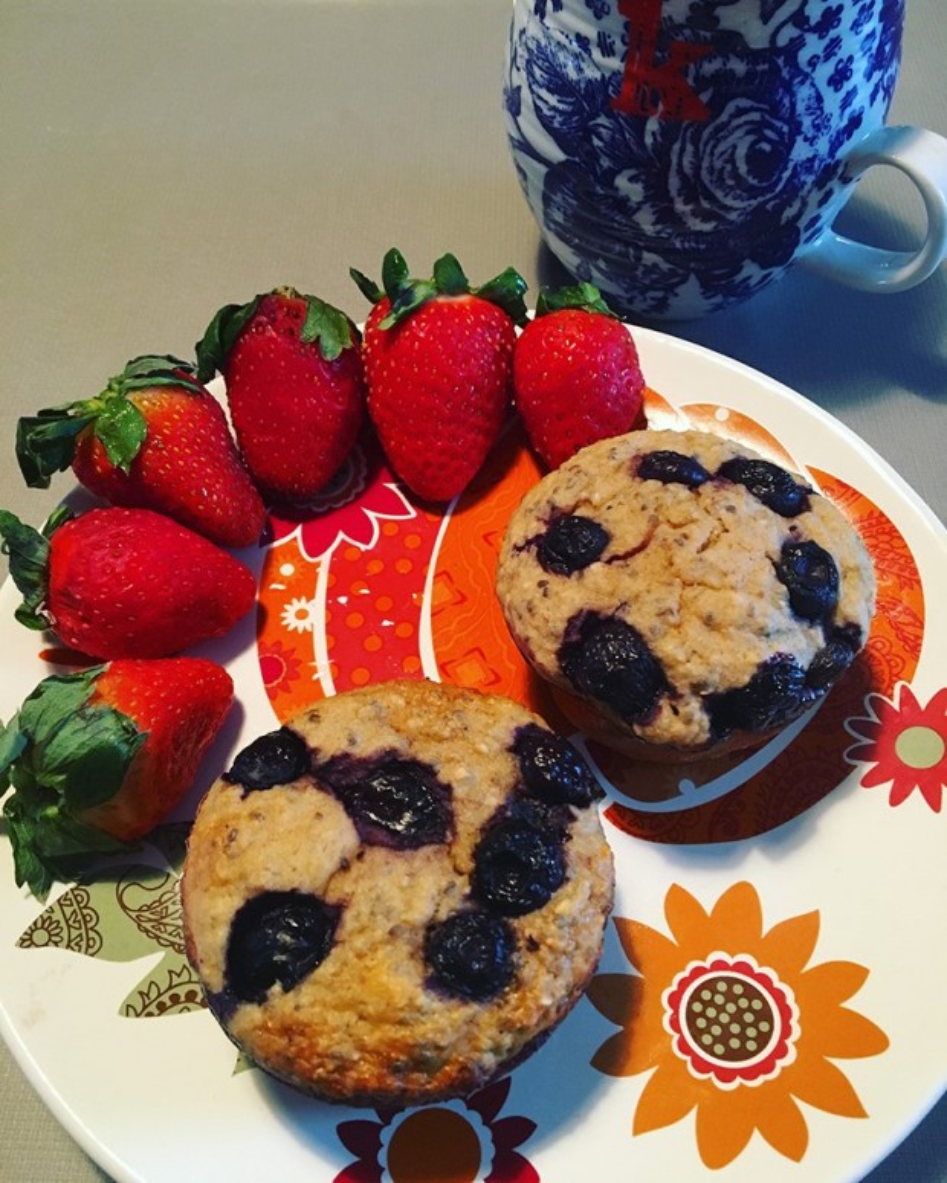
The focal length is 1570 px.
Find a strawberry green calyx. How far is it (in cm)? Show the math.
Location: (103, 419)
Edges: (20, 466), (190, 365)
Span in pixels = √((190 − 20)² + (466 − 365)²) = 198 px
Actual span ≈ 3.5 cm
Distance from the camera = focal length × actual span / span in pixels = 1570 × 3.5 / 198 = 27.8 cm
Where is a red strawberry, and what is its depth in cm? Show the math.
Location: (440, 368)
Edges: (434, 499), (446, 255)
Span in pixels = √((446 − 434)² + (499 − 255)²) = 244 px
Actual span ≈ 4.5 cm
Distance from the camera = focal length × actual span / span in pixels = 1570 × 4.5 / 244 = 29.0 cm
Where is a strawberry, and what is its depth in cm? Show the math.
Location: (148, 451)
Edges: (26, 417), (258, 493)
Span in pixels = √((258 − 26)² + (493 − 417)²) = 244 px
Actual span ≈ 4.3 cm
Distance from the camera = focal length × actual span / span in pixels = 1570 × 4.3 / 244 = 27.7 cm
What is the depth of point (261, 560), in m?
0.295
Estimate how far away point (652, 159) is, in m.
0.281
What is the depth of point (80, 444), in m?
0.277
